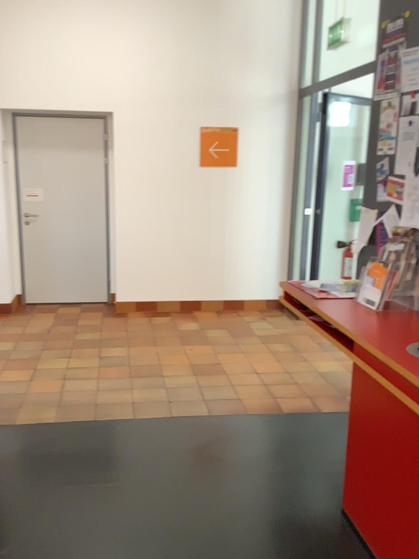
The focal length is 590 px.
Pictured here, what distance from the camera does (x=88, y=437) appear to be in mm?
3426

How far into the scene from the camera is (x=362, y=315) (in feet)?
9.43

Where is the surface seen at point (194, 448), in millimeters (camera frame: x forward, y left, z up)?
(3327, 88, -962)

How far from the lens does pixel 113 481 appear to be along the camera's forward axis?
2.95 metres

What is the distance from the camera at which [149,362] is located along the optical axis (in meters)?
4.74

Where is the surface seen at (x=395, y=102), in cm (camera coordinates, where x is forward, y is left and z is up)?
(317, -99, 94)

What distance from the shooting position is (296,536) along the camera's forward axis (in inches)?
101

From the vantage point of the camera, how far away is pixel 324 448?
11.0 ft

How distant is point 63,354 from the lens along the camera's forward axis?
4.84 m

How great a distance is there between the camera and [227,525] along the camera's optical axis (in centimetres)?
261

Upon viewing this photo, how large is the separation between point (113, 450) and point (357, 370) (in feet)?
4.82

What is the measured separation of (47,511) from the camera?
8.76 ft

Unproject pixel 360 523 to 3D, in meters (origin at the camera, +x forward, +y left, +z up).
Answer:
(2.55, -0.65, -1.06)
